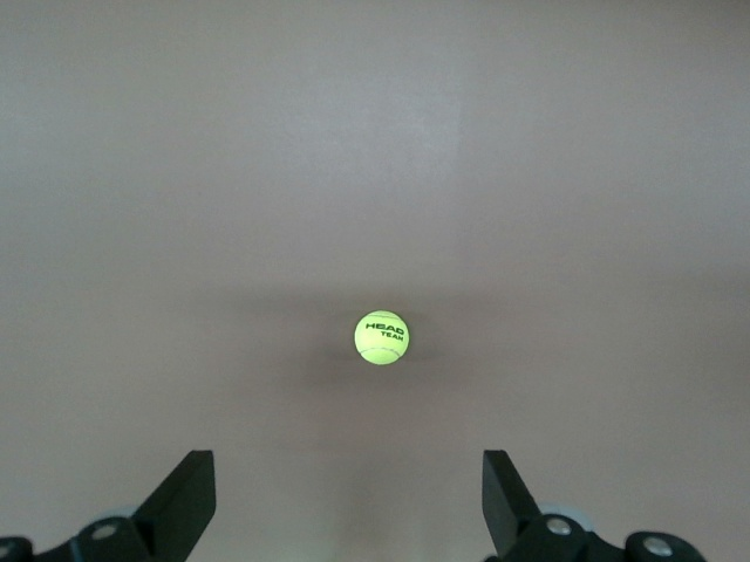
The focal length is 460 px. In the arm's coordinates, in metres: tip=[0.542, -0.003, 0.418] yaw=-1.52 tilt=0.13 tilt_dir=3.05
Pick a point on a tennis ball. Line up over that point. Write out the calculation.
Tennis ball: at (381, 333)
Where the gripper would land: (376, 262)
Offset right in the picture ≈ 0.005 m
Offset up in the picture ≈ -0.074 m
Picture right, in the arm's axes = (cos(yaw), sin(yaw)) = (cos(-1.52), sin(-1.52)) = (0.051, -0.999)
Picture up, in the arm's axes = (-sin(yaw), cos(yaw)) = (0.999, 0.051)
Move = offset right × picture right + offset up × picture up = 0.005 × (0.051, -0.999) + (-0.074) × (0.999, 0.051) = (-0.074, -0.009) m
Target = tip + move = (0.542, -0.003) + (-0.074, -0.009) = (0.468, -0.012) m
Distance to move = √((-0.074)² + (-0.009)²) = 0.075 m
Lined up to begin with (within 0.02 m)? 0.075 ≥ 0.02, so no
